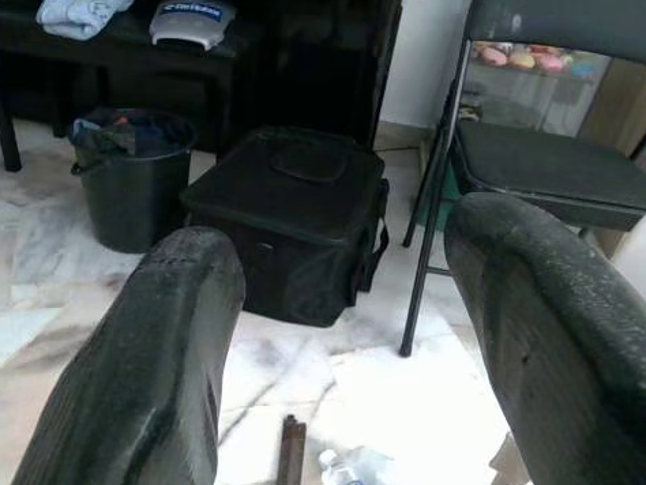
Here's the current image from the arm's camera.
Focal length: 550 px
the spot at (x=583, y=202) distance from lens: 92.9 cm
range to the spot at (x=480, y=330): 8.9 cm
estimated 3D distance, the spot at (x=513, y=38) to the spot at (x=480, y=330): 113.8 cm
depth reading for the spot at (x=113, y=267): 119.6 cm
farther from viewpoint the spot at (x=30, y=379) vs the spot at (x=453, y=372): the spot at (x=453, y=372)
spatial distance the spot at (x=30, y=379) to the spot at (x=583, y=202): 99.4 cm
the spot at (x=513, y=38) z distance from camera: 109.0 cm
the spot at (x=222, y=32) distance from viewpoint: 121.7 cm
